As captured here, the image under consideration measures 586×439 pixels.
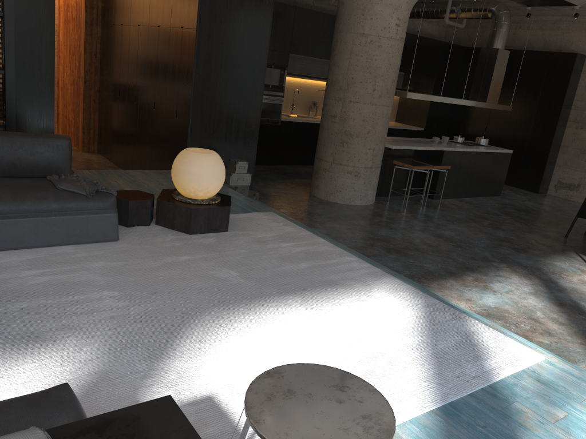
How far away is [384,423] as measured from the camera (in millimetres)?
1467

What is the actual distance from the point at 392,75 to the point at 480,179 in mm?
3418

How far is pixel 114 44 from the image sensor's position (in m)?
8.00

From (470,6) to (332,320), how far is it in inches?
348

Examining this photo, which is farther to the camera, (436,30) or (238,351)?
(436,30)

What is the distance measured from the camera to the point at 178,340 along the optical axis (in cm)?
262

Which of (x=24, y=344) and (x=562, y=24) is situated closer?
(x=24, y=344)

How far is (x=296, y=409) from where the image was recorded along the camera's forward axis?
1471 millimetres

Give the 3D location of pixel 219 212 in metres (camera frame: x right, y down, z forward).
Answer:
(-0.62, -0.06, 4.29)

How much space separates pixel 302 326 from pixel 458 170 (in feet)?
23.4

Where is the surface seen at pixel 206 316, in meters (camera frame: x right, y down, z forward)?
(-0.50, 0.56, 2.91)

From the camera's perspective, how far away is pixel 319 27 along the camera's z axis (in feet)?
32.3

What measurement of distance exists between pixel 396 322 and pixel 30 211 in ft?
8.26

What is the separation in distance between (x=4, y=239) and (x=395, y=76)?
233 inches

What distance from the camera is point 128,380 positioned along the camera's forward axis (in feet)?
7.37

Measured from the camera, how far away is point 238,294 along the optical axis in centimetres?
324

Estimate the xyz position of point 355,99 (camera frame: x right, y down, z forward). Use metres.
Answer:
(0.92, -1.77, 7.48)

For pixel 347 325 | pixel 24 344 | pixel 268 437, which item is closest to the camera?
pixel 268 437

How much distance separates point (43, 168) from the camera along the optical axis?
3874 mm

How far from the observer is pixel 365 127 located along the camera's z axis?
24.9ft

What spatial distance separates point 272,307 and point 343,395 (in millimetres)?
1583

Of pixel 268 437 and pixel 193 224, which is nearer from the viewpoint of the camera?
pixel 268 437

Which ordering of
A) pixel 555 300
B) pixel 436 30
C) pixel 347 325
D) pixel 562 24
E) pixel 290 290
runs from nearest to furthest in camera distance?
pixel 347 325 → pixel 290 290 → pixel 555 300 → pixel 562 24 → pixel 436 30
